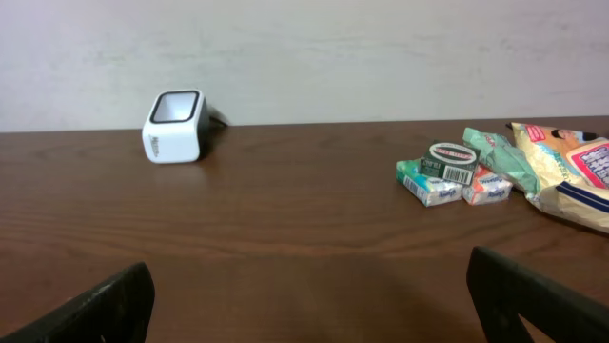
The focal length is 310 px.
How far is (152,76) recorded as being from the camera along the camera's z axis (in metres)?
0.584

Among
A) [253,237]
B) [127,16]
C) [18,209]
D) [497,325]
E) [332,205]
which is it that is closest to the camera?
[497,325]

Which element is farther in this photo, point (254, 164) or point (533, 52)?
point (533, 52)

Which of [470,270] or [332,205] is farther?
[332,205]

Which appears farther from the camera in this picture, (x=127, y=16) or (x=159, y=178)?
(x=127, y=16)

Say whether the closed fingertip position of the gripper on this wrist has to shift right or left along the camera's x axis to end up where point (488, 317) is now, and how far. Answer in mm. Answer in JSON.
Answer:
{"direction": "right", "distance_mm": 51}

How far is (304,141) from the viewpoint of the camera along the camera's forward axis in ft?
1.818

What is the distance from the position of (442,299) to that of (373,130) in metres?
0.366

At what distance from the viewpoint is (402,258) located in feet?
1.025

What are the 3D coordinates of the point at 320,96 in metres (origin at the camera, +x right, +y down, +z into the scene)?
(0.036, -0.140, 0.591)

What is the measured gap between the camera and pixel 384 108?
59.8 cm

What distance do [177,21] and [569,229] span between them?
0.635m

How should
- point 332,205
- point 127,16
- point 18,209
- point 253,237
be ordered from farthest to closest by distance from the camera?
point 127,16, point 18,209, point 332,205, point 253,237

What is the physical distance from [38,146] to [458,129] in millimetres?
803

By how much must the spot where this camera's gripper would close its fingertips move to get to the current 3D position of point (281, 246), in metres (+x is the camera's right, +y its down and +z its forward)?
(-0.022, 0.048, 0.242)

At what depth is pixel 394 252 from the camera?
1.048ft

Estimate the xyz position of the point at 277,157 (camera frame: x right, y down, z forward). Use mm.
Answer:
(-40, -21, 510)

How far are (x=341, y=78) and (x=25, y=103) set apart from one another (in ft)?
2.109

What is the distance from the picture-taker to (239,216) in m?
0.383

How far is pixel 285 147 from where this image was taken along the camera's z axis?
0.539 metres

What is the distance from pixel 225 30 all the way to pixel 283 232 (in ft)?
1.250

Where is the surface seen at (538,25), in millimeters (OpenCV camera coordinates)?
(397, -243, 513)

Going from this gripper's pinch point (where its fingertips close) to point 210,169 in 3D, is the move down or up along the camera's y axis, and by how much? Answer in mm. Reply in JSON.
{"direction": "up", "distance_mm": 37}

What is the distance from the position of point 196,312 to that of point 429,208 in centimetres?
28.4

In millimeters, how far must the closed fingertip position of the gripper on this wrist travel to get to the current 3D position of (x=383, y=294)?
212

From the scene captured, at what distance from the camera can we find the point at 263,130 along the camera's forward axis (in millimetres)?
609

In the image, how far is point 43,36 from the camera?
0.557 meters
